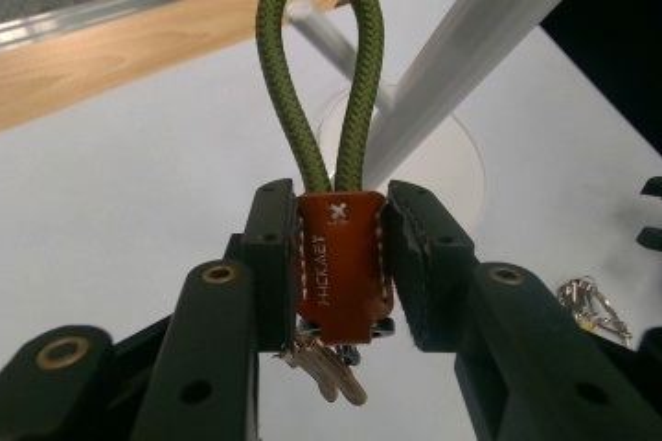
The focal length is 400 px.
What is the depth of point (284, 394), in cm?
27.1
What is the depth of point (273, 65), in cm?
10.0
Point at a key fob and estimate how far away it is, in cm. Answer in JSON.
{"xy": [342, 267], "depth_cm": 9.7}
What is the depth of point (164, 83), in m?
0.330
